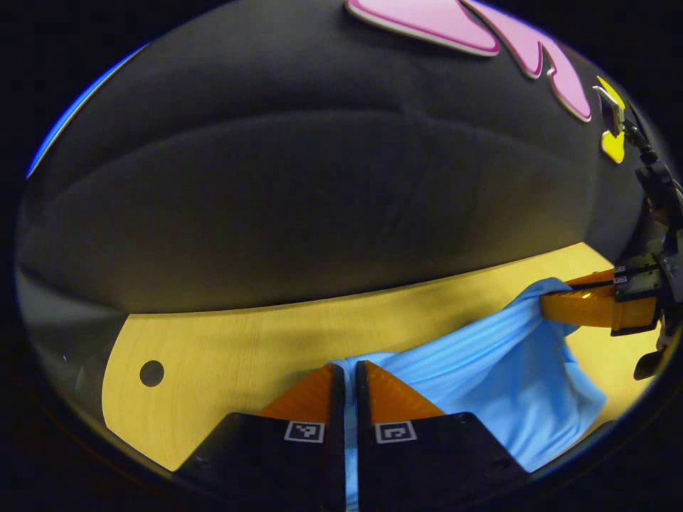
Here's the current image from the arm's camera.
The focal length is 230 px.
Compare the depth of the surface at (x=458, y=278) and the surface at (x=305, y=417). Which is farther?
The surface at (x=458, y=278)

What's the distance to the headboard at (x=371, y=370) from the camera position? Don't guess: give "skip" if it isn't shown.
skip

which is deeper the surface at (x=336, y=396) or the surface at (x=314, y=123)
The surface at (x=314, y=123)

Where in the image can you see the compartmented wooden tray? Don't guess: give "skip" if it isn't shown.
skip

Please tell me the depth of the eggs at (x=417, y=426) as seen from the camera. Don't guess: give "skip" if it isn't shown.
skip

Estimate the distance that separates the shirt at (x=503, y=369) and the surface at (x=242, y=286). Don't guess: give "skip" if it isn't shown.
About 27.1 cm

